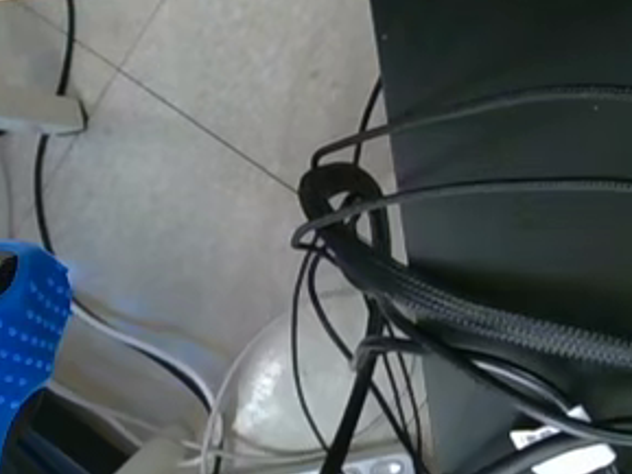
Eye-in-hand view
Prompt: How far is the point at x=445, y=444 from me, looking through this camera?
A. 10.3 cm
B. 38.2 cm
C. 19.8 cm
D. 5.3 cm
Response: B

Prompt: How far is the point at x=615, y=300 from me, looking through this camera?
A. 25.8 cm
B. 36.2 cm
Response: B

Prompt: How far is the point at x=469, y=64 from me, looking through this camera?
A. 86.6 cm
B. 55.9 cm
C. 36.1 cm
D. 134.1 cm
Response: C

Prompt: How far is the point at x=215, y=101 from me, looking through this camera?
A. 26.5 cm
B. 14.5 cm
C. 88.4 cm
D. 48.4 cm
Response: C

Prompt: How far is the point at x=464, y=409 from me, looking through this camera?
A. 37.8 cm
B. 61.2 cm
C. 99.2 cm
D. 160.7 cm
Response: A

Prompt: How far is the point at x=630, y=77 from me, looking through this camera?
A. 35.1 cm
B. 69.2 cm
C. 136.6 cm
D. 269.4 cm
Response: A

